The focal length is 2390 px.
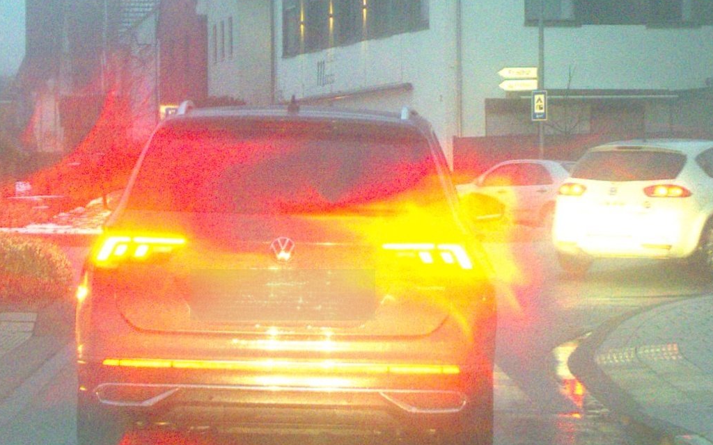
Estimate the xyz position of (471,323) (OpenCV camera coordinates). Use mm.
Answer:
(461, 405, 9610)

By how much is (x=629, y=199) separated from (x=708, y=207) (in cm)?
80

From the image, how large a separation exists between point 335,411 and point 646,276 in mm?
15191

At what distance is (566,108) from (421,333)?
139 feet

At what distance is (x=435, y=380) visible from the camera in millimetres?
9528

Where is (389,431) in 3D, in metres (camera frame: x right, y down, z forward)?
(0.13, 0.82, 9.48)

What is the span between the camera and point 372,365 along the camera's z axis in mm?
9494

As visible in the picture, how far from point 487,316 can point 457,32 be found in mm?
45530

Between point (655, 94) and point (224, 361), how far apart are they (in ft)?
151

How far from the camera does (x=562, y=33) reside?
55073mm

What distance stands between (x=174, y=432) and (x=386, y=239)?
114 cm

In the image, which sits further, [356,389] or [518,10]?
[518,10]

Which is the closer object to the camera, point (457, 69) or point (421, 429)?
point (421, 429)

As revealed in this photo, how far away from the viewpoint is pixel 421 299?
9.55m

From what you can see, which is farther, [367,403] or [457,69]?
[457,69]

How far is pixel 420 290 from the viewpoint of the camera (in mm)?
9576

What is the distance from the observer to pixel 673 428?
1220 cm

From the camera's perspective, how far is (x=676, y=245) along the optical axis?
2427cm

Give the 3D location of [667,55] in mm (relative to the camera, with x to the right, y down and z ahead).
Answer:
(7277, -3873, 55777)

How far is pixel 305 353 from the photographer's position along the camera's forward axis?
9514mm

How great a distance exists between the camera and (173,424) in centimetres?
950
